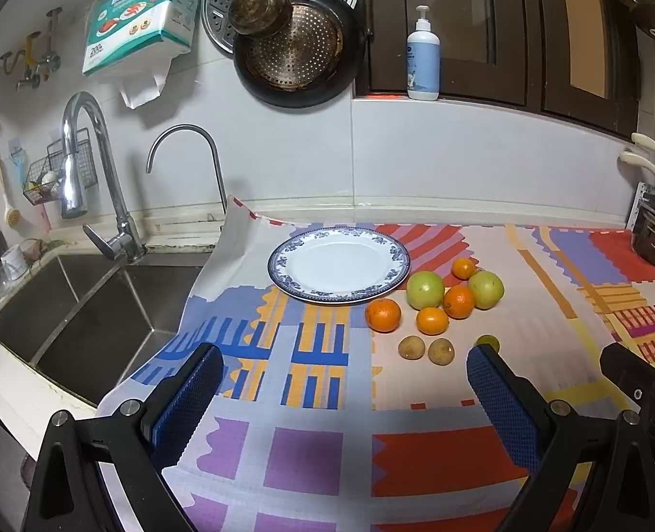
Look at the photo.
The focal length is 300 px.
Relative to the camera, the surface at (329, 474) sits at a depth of 20.0 cm.
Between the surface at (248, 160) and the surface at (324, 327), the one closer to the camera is the surface at (324, 327).
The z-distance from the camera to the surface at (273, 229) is 56.5 cm.
